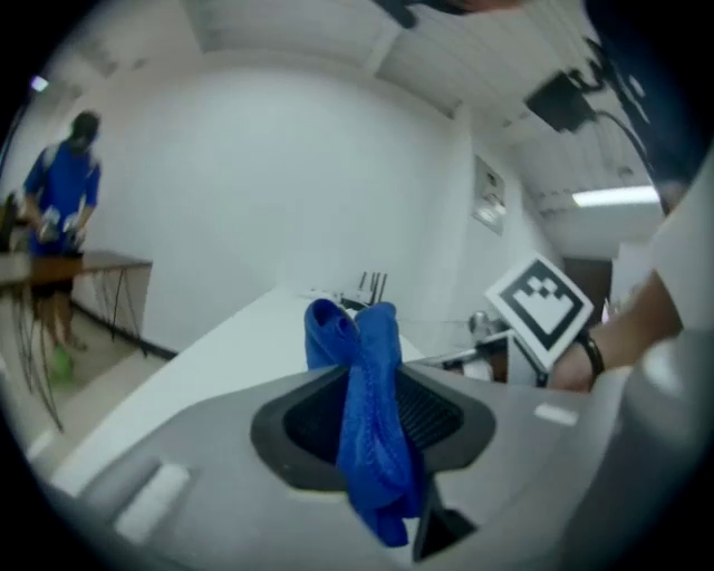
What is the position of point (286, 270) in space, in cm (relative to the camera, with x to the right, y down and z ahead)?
(-44.8, -7.7, 94.3)

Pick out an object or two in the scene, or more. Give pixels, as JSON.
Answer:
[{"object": "cloth", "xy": [367, 413]}]

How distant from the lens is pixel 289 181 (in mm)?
867

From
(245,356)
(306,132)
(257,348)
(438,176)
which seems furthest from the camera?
(438,176)

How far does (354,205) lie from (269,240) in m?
0.555

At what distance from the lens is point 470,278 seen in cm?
107.7

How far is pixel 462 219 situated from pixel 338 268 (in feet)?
3.018

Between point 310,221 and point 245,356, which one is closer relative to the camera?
point 245,356

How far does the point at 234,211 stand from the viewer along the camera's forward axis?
0.800m

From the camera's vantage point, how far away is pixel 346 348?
10.7 centimetres

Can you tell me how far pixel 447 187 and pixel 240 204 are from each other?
148.3 cm

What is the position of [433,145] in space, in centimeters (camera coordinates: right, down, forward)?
(58.4, -112.6, 107.9)

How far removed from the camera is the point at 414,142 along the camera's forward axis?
40.67 inches

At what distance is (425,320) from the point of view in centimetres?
118.3

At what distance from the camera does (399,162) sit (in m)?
1.029

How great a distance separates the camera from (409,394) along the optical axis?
86 mm

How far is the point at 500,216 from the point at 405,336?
127.3 cm

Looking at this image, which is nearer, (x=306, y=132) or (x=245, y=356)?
(x=245, y=356)
